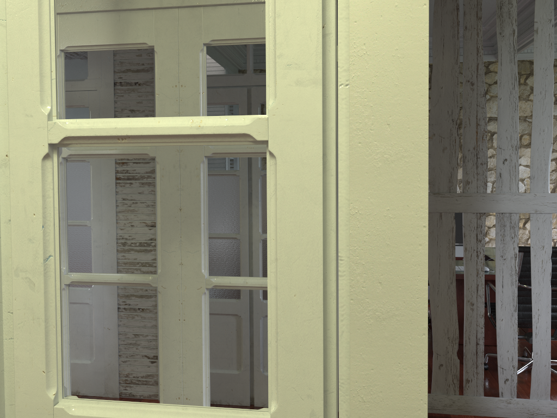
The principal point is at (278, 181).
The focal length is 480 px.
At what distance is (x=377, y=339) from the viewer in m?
0.63

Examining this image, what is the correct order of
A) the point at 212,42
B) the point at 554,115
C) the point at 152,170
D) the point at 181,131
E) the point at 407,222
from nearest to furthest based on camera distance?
the point at 407,222, the point at 181,131, the point at 212,42, the point at 152,170, the point at 554,115

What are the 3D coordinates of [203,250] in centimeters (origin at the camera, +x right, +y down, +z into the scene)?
(-25, 23, 160)

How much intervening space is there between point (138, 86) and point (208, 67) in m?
0.49

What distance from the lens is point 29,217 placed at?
0.74 meters

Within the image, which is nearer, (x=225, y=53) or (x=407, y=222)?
(x=407, y=222)

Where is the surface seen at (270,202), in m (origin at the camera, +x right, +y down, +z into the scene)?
(-0.01, 0.03, 0.70)

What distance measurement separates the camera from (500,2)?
9.45 feet

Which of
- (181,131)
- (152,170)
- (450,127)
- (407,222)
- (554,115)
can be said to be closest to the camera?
(407,222)

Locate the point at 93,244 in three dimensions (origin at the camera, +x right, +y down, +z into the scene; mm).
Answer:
(-1252, 420, 3264)

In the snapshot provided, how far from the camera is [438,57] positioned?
2938mm

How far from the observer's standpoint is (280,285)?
69 cm

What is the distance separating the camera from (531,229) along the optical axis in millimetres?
2894

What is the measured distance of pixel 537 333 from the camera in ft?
9.54

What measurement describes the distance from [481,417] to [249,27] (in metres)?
2.79

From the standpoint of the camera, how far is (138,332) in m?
3.25

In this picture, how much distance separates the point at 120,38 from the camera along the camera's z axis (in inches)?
63.3

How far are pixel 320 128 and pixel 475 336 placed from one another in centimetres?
275

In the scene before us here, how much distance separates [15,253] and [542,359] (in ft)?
10.2

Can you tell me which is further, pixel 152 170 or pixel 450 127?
pixel 152 170

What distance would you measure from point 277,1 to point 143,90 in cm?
269

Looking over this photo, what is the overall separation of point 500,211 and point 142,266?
7.57ft

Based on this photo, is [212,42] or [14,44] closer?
[14,44]
